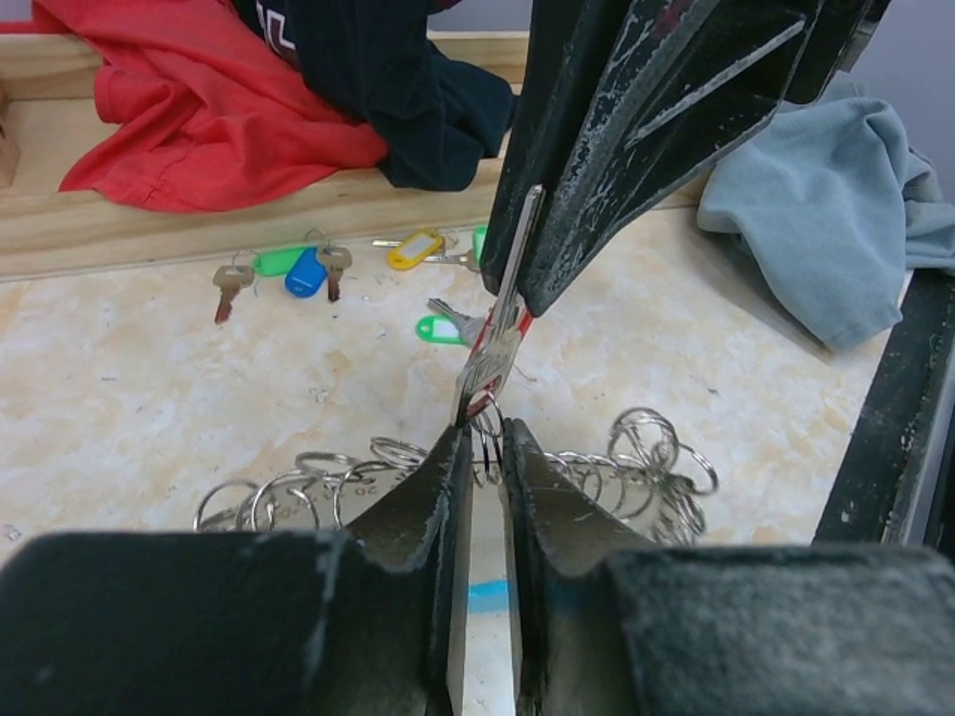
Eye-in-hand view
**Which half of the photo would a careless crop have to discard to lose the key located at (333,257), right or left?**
left

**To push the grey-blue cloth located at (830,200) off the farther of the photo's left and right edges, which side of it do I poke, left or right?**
right

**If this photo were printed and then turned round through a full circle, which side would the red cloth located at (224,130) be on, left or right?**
left

